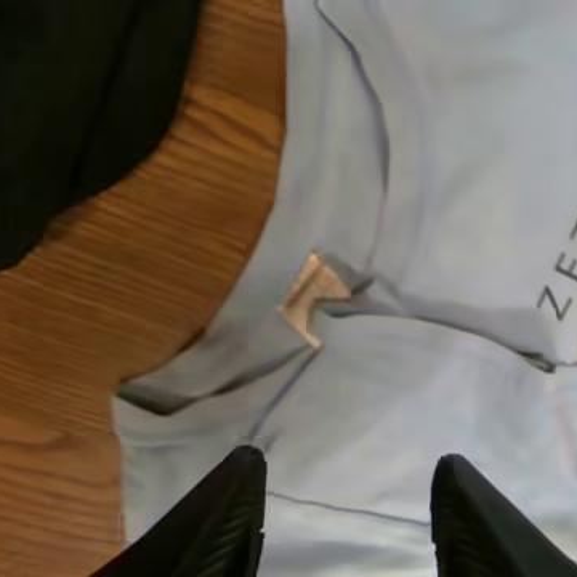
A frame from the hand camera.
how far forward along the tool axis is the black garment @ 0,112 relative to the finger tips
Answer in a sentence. Only counting the approach direction, the black garment @ 0,112 is forward of the fingertip plane by 94 mm.
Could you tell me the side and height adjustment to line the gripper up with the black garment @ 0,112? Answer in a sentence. Aligning the claw with the black garment @ 0,112 in the gripper's own frame takes 107 mm to the left and 52 mm up.
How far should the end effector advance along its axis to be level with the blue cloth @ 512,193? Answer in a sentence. The approach-axis offset between the TCP and the blue cloth @ 512,193 is 138 mm.
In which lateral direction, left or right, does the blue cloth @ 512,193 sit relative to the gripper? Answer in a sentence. For alignment with the blue cloth @ 512,193, the direction of travel is right.
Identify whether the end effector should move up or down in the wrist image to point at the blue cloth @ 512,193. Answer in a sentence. In the wrist camera image, pointing straight at the blue cloth @ 512,193 requires the gripper to move up.
